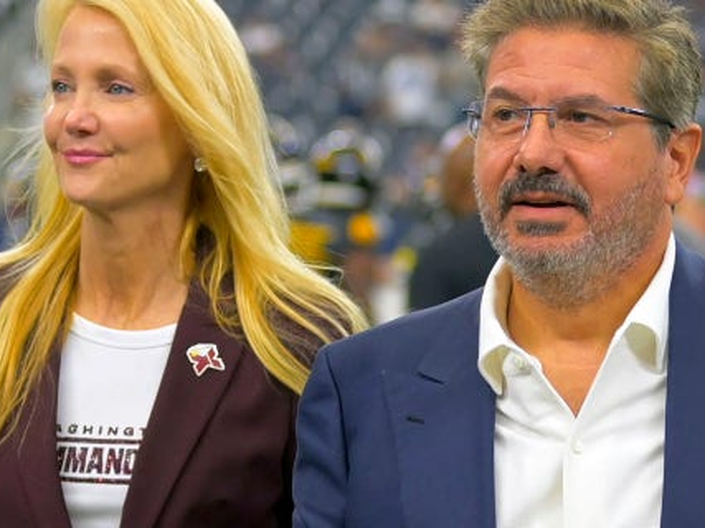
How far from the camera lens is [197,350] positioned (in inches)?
167

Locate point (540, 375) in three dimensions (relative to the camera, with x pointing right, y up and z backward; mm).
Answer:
(291, -172, -3331)

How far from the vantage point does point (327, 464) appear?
341 centimetres

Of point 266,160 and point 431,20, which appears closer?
point 266,160

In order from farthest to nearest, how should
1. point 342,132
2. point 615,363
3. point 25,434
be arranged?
point 342,132, point 25,434, point 615,363

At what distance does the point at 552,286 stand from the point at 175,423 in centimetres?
108

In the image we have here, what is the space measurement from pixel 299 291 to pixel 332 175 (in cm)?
469

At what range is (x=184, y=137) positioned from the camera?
14.3 ft

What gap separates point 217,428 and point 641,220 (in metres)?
1.14

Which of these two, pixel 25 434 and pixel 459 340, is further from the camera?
pixel 25 434

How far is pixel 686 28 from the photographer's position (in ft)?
11.2

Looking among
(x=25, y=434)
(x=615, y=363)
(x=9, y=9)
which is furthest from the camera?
(x=9, y=9)

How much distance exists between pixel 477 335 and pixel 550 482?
0.30 metres

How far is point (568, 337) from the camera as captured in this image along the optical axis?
343 centimetres

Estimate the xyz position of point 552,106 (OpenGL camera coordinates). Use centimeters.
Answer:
(31, 24, -331)

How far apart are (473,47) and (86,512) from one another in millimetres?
1285

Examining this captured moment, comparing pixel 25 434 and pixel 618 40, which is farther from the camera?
pixel 25 434

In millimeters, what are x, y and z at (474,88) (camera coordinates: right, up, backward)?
(212, 305, -3739)

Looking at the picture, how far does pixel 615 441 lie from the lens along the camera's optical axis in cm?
328

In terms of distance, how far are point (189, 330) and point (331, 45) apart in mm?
23005

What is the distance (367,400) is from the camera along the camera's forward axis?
3.44 metres

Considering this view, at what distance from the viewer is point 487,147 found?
132 inches

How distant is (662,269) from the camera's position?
343 centimetres
